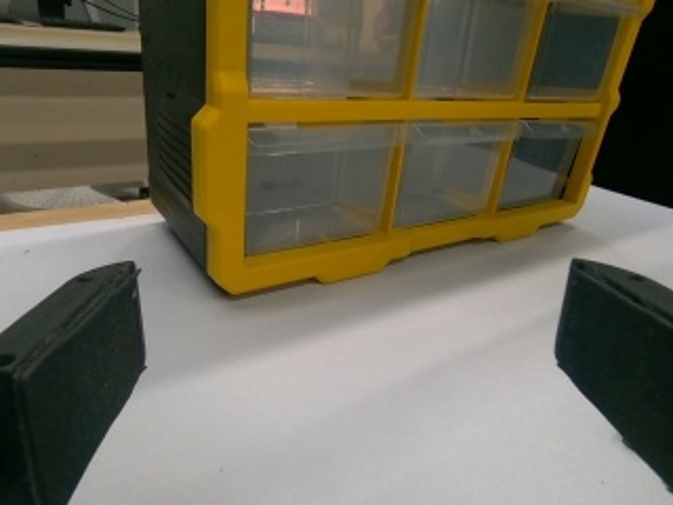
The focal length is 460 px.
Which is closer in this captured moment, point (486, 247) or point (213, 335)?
point (213, 335)

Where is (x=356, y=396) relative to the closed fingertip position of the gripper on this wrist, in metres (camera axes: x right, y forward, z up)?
(0.009, 0.106, -0.061)

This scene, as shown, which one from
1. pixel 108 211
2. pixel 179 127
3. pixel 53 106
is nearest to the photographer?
pixel 179 127

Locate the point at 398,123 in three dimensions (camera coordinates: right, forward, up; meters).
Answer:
(0.040, 0.301, 0.084)

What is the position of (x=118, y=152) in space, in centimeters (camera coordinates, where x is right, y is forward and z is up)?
(-65.3, 131.6, 30.0)

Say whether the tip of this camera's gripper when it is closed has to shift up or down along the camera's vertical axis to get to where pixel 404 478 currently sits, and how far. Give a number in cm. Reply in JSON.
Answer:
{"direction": "down", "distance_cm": 8.1}

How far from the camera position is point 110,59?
0.912 m

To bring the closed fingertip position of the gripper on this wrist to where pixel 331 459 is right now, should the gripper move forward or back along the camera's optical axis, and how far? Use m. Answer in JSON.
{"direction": "forward", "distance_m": 0.071}

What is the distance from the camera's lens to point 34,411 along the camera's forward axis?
0.059 meters

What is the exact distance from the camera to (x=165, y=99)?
0.292 metres

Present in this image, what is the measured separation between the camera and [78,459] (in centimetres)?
7.0

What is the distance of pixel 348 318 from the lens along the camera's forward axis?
10.96 inches

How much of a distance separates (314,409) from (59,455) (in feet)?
0.500

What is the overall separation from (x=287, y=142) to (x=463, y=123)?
14.9cm

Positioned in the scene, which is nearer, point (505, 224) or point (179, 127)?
point (179, 127)

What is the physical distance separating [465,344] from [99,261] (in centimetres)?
24.7

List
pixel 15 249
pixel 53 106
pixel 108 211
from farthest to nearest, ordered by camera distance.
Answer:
pixel 53 106 > pixel 108 211 > pixel 15 249

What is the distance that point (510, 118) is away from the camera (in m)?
0.365

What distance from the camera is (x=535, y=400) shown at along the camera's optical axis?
0.233 meters

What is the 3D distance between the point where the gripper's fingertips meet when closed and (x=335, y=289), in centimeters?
19.7

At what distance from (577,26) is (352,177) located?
0.236 meters

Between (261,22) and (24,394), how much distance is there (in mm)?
218

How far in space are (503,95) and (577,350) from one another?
312 mm

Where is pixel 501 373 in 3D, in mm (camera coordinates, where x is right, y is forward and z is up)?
(87, 250, -64)

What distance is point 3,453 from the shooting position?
0.058 m

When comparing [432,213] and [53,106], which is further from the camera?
[53,106]

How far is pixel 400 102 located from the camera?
0.969ft
